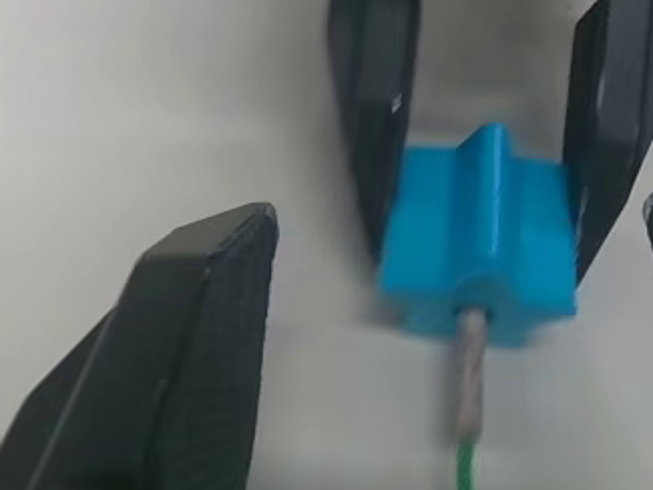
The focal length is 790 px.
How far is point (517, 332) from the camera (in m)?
0.140
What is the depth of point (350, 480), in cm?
13.0
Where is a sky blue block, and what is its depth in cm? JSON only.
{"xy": [479, 225], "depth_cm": 13.2}
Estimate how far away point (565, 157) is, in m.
0.145
